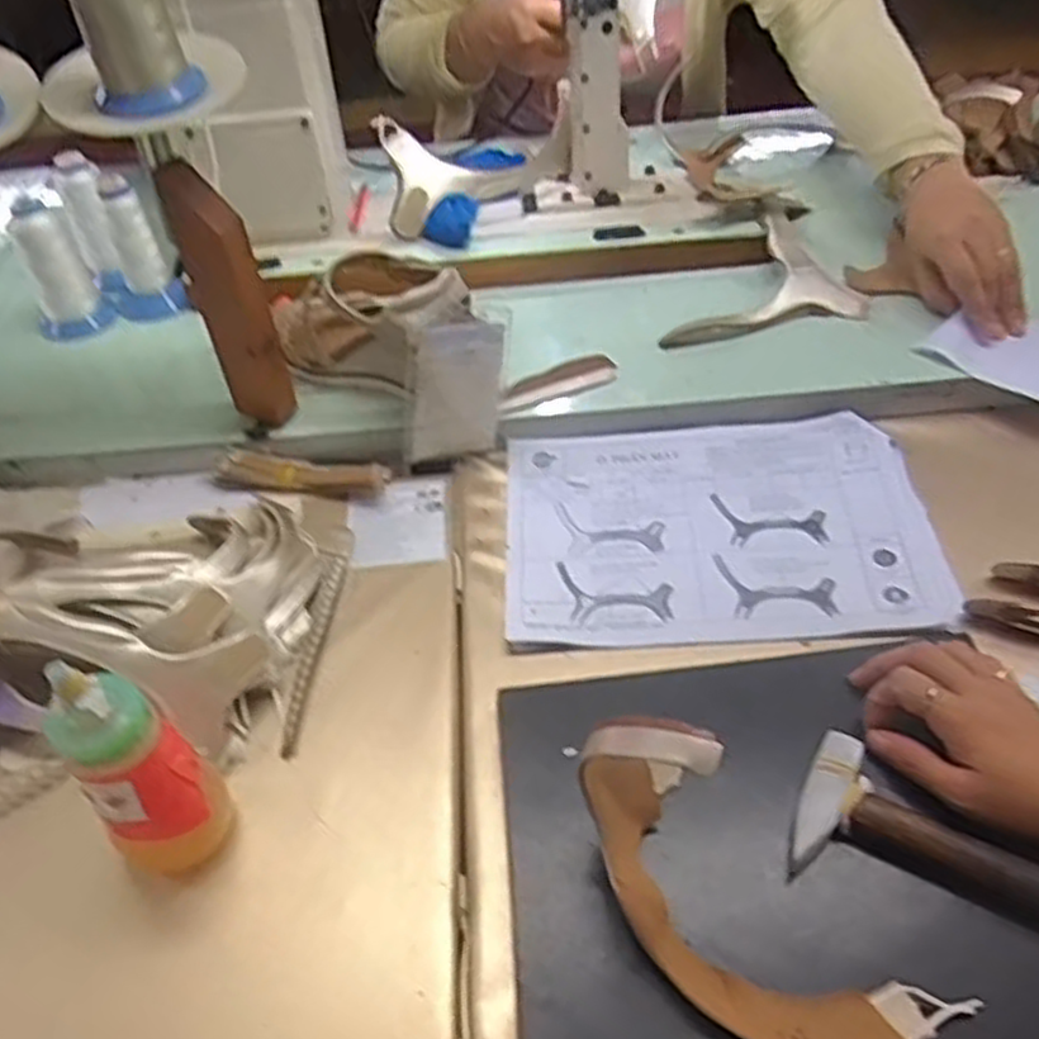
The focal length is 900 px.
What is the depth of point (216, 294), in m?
0.645
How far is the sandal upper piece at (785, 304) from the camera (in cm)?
78.8
